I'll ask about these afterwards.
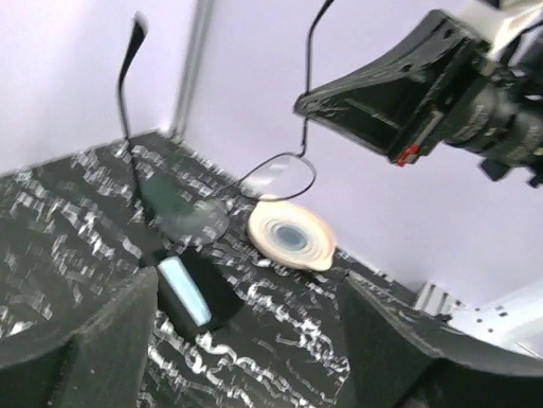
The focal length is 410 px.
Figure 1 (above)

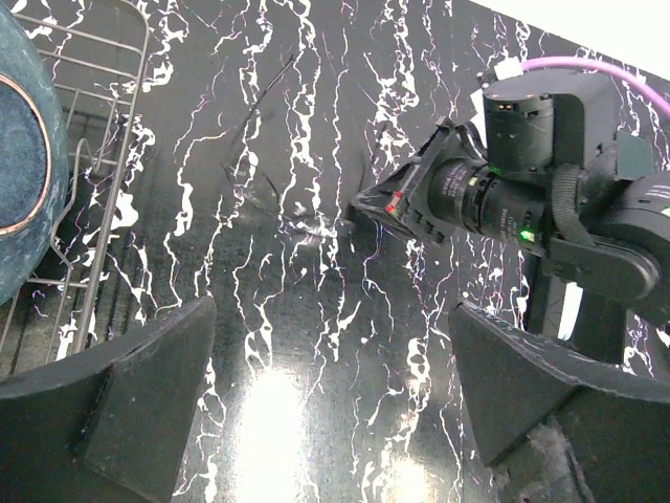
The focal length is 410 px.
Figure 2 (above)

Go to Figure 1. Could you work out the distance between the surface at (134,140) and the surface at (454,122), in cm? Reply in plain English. The distance is about 83.7cm.
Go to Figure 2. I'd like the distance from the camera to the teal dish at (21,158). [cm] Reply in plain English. Maybe 25.9cm.
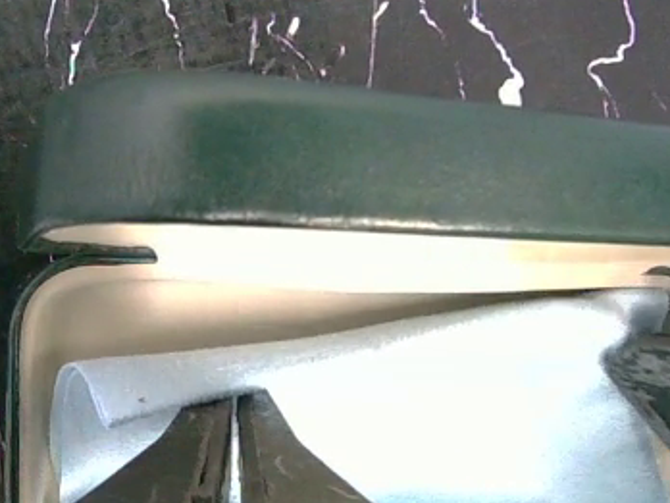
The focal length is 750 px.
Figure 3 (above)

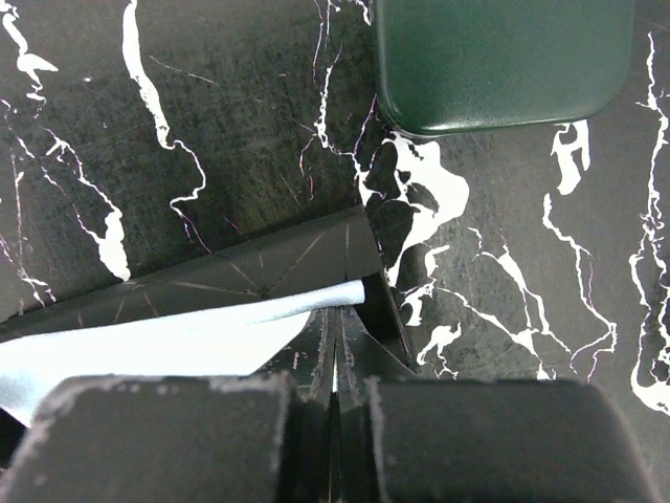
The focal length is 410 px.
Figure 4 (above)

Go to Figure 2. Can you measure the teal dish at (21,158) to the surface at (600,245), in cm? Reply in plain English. About 36.1cm.
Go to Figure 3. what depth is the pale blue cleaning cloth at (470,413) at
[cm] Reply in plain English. Roughly 17.3cm from the viewpoint.
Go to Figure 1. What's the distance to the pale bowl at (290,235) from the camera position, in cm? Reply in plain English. Around 86.8cm.
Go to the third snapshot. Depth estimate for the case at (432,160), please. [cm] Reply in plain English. That's 8.0cm.
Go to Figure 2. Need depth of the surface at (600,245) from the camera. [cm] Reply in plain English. 23.5cm, roughly.
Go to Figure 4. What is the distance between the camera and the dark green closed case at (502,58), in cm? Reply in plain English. The camera is 11.4cm from the dark green closed case at (502,58).
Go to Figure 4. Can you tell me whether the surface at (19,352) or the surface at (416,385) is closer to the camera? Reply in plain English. The closer one is the surface at (416,385).
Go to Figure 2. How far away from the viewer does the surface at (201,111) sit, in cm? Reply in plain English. Around 41.1cm.
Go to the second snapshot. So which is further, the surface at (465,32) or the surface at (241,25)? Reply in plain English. The surface at (465,32).
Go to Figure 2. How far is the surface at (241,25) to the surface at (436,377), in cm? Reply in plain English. Close to 44.0cm.
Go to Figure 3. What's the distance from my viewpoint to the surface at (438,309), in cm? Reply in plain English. 16.7cm or so.
